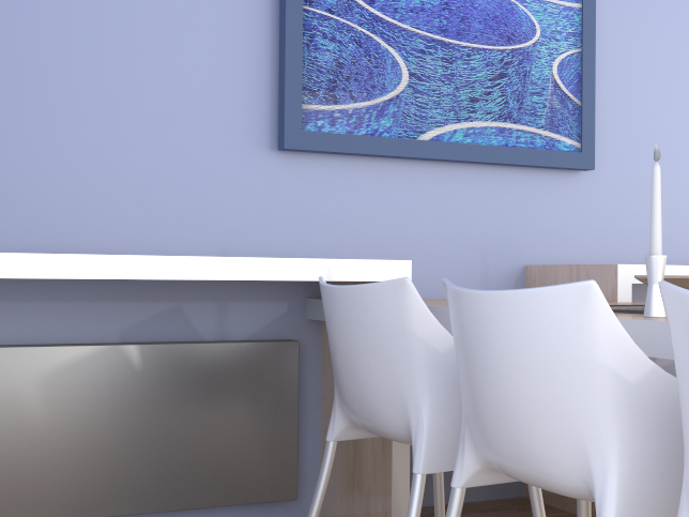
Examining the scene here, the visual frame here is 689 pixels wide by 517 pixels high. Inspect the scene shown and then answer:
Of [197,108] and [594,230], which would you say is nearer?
[197,108]

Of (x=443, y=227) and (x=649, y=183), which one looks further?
(x=649, y=183)

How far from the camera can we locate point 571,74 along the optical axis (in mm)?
3531

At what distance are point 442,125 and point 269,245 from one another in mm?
742

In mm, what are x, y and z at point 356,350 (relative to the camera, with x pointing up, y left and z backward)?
(-214, -28, -2216)

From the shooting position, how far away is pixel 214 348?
2868mm

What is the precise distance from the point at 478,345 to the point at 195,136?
1462mm

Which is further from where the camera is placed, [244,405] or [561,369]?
[244,405]

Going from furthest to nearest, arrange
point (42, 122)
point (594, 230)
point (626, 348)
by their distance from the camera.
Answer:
point (594, 230) > point (42, 122) > point (626, 348)

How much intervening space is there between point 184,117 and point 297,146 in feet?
1.21

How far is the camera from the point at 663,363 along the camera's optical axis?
3.06m

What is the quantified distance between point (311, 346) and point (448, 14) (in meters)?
1.23

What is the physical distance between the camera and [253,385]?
9.60 feet

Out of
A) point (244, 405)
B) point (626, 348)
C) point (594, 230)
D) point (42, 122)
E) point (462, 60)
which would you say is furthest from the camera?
point (594, 230)

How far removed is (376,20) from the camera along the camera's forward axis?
3.15 meters

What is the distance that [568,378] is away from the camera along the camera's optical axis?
1.62 meters

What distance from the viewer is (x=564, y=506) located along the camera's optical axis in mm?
3306

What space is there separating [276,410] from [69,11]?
1.36 m

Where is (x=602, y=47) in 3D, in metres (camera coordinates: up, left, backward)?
(0.80, -0.98, -3.69)

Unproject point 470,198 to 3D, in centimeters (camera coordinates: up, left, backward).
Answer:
(21, -44, -340)

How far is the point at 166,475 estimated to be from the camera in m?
2.79

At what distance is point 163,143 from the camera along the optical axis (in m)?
2.88

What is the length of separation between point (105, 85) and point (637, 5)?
2.14 m
